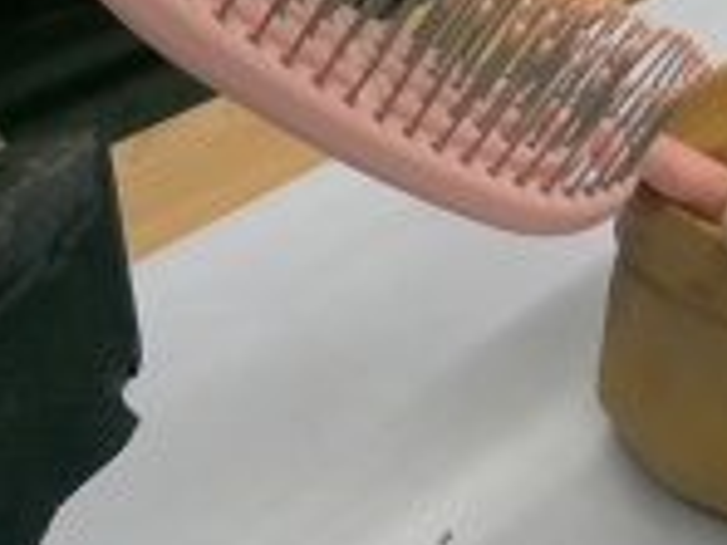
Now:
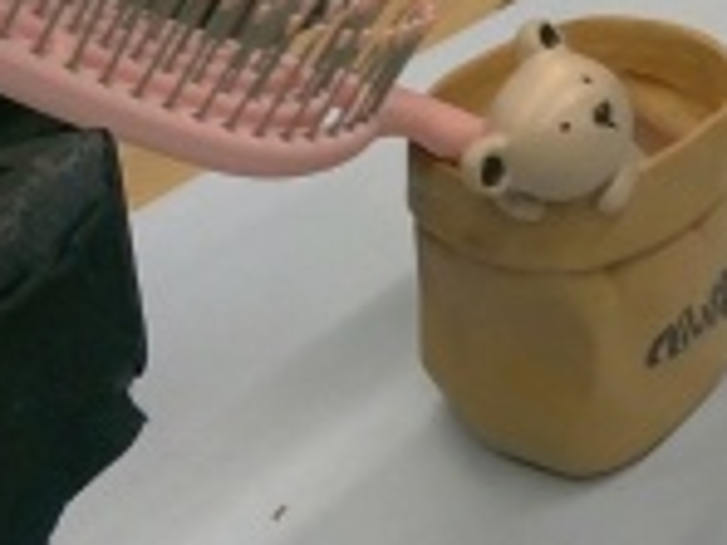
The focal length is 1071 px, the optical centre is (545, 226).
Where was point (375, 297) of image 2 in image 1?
[532, 309]
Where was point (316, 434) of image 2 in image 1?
[478, 456]
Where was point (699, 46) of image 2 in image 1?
out of view
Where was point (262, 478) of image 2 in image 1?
[425, 500]
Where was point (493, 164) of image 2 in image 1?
out of view
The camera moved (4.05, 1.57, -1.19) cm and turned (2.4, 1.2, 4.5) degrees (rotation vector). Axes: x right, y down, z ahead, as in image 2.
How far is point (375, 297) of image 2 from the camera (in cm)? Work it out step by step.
Match in image 1: (532, 309)
Lens distortion: small
Corrected for the turn = (532, 309) rotated by (-2.4, -1.2, -4.5) degrees = (518, 356)
Disparity in x = 518 - 375 = 143 px
Pixels from centre = 518 - 545 = -27 px
Depth = (focal length * move right - pixels from centre * move ahead) / disparity = (1071 * 4.05 - (-27) * (-1.19)) / 143 = (4337.55 - 32.13) / 143 = 4305.42 / 143 = 30.1 cm
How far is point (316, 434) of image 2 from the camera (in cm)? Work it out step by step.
Match in image 1: (478, 456)
Lens distortion: small
Corrected for the turn = (478, 456) rotated by (-2.4, -1.2, -4.5) degrees = (475, 509)
Disparity in x = 475 - 316 = 159 px
Pixels from centre = 475 - 545 = -70 px
Depth = (focal length * move right - pixels from centre * move ahead) / disparity = (1071 * 4.05 - (-70) * (-1.19)) / 159 = (4337.55 - 83.3) / 159 = 4254.25 / 159 = 26.8 cm
